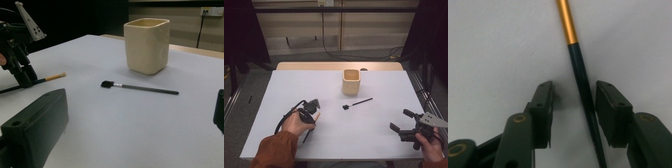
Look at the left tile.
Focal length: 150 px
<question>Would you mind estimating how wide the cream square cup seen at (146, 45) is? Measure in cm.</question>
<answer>Roughly 9.8 cm.</answer>
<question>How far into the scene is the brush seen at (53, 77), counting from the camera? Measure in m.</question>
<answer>Roughly 0.376 m.</answer>
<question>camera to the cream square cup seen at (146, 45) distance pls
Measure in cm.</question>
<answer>Roughly 30.9 cm.</answer>
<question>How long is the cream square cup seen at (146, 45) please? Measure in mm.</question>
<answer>Roughly 138 mm.</answer>
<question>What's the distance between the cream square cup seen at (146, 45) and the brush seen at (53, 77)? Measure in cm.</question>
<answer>Roughly 24.0 cm.</answer>
